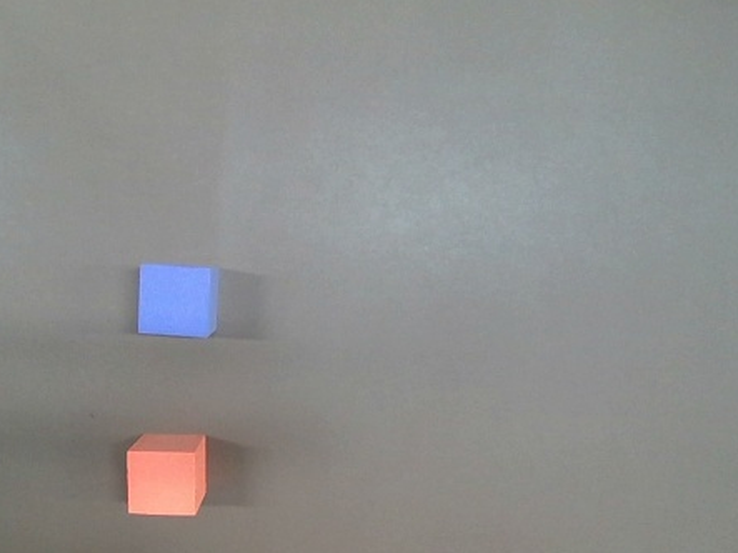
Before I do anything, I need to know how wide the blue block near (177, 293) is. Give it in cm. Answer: Best guess: 6.8 centimetres.
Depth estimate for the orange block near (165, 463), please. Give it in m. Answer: I'd estimate 0.585 metres.
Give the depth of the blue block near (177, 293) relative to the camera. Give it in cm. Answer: Depth: 55.9 centimetres.
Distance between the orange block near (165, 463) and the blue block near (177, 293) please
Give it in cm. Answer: roughly 15.5 centimetres
